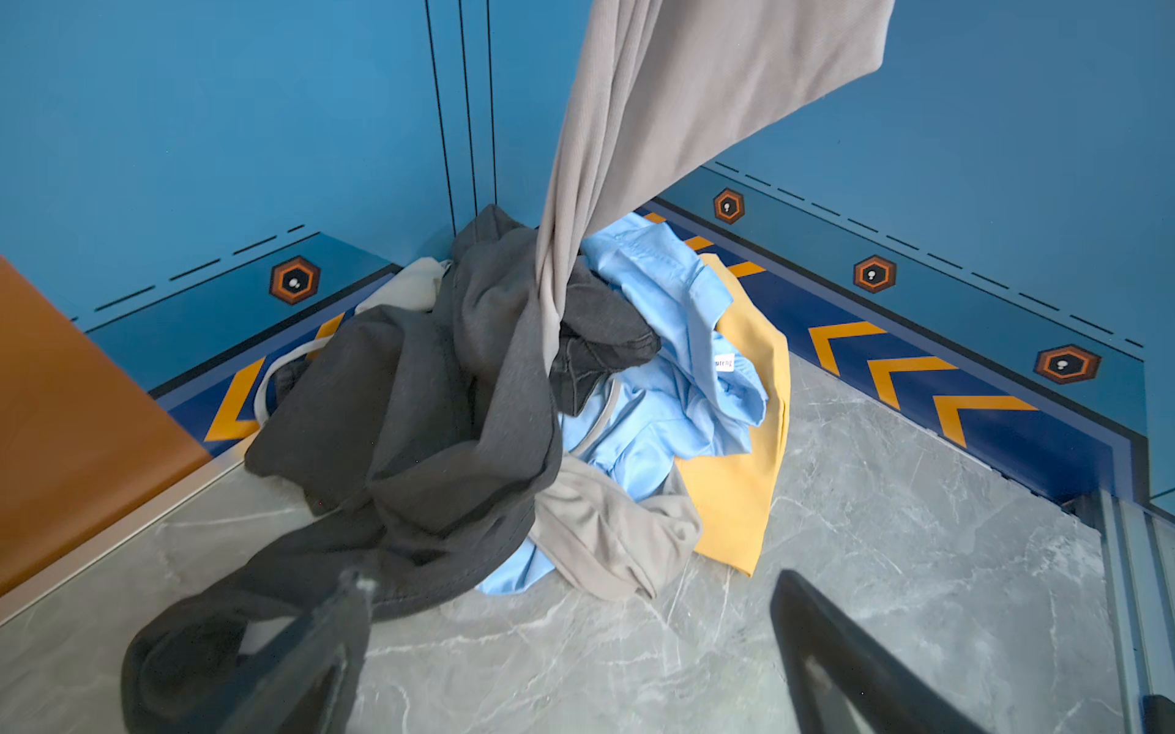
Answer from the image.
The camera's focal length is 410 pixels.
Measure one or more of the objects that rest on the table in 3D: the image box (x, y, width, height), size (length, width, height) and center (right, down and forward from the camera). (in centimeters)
dark gray garment: [529, 454, 174, 147]; [13.4, 8.8, 5.1]; [2.2, 13.4, 35.8] cm

